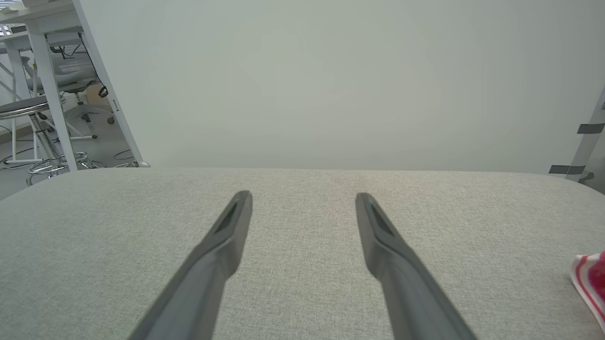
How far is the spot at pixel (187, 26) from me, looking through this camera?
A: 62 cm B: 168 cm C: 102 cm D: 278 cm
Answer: A: 62 cm
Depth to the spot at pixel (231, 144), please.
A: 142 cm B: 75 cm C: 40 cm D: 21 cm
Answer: B: 75 cm
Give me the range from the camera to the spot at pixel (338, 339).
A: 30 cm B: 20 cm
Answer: B: 20 cm
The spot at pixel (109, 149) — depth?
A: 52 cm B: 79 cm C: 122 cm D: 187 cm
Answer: D: 187 cm
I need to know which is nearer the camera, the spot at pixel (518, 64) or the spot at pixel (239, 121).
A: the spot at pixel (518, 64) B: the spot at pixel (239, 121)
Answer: A: the spot at pixel (518, 64)
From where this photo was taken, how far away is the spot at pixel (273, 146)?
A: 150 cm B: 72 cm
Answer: B: 72 cm
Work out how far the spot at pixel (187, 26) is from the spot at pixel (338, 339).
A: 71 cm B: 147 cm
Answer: A: 71 cm
